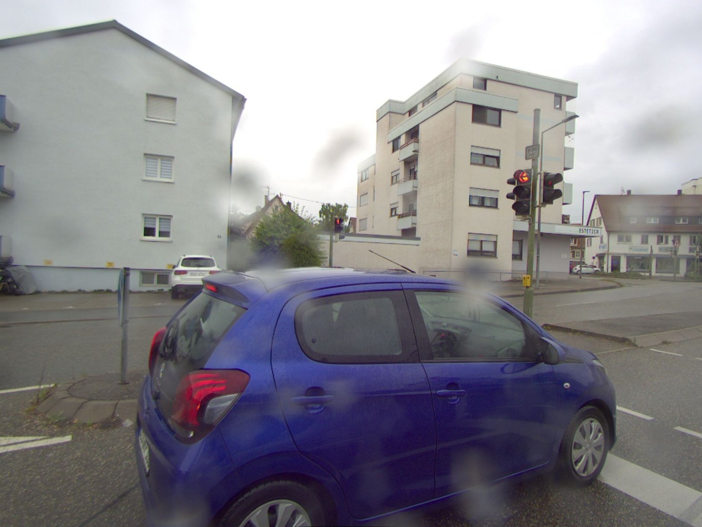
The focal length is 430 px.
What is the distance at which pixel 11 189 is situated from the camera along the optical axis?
57.8ft

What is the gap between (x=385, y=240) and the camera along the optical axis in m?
20.5

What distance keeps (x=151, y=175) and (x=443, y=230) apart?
18758 millimetres

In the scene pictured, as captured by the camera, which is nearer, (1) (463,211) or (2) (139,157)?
(2) (139,157)

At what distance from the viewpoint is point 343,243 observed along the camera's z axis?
19749 millimetres

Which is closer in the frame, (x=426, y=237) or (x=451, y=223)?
(x=451, y=223)

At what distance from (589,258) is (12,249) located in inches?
3133

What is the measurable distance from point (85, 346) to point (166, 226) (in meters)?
6.07

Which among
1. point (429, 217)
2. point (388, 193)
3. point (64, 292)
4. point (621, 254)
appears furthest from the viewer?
point (621, 254)

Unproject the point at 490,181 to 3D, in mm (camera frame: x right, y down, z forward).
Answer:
(9768, -5561, 30470)

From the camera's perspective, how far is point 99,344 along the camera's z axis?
18.8 meters

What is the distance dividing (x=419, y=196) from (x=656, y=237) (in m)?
53.8

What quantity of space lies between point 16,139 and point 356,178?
37.6m

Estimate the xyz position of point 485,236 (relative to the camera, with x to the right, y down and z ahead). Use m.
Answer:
(9.47, -1.81, 30.51)

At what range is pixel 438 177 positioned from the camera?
30.8m

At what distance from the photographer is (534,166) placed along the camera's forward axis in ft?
26.5

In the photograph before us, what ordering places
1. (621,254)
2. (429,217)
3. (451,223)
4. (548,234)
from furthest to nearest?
(621,254), (548,234), (429,217), (451,223)

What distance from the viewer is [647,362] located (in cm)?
661

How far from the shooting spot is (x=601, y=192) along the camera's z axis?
7325cm

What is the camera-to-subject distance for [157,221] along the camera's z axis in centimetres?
1988

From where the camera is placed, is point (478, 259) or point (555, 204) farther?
point (555, 204)

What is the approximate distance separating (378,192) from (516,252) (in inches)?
541

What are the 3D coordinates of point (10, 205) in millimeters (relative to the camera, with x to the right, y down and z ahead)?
(-14048, -2308, 17687)
